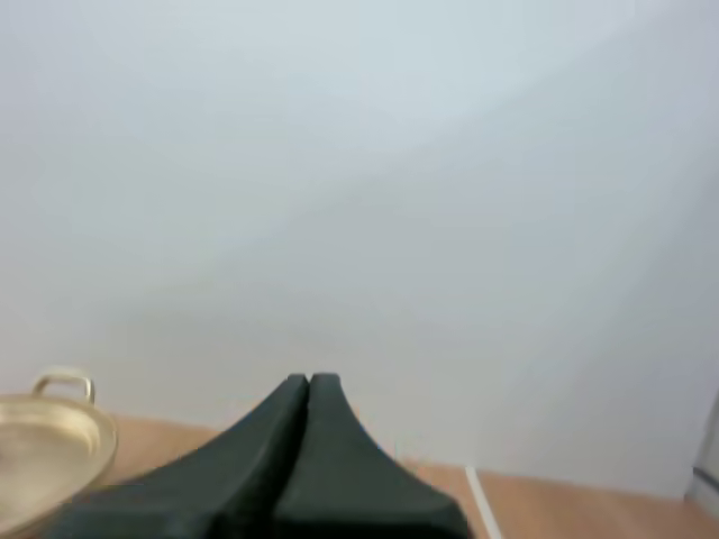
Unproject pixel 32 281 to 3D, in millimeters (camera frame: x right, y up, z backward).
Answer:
(-364, -8, -474)

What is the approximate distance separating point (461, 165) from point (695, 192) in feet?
0.815

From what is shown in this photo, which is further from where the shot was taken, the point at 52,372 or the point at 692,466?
the point at 692,466

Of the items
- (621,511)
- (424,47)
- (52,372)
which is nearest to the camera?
(52,372)

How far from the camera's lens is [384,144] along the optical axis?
17.39 inches

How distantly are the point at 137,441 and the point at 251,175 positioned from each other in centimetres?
30.4

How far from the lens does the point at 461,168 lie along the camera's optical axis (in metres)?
0.446

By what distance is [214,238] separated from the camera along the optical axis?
0.462 metres

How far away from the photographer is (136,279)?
0.472 metres

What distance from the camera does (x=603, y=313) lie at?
0.473 m

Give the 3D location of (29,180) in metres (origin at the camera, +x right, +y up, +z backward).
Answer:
(-0.349, 0.099, -0.453)

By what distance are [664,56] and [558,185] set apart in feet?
0.518

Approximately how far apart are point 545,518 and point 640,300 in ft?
0.825

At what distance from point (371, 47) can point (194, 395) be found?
1.378 ft

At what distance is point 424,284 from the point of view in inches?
18.45

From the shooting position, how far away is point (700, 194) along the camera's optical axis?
1.476 ft

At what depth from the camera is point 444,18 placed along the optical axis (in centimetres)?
42.0

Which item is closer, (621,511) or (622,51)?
(622,51)

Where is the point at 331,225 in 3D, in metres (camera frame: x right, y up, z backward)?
(-0.032, 0.051, -0.458)

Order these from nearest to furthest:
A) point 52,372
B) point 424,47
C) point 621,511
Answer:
point 52,372
point 424,47
point 621,511

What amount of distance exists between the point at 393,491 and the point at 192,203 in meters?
0.450

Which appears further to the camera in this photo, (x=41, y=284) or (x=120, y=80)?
(x=41, y=284)

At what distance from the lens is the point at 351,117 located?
17.20 inches
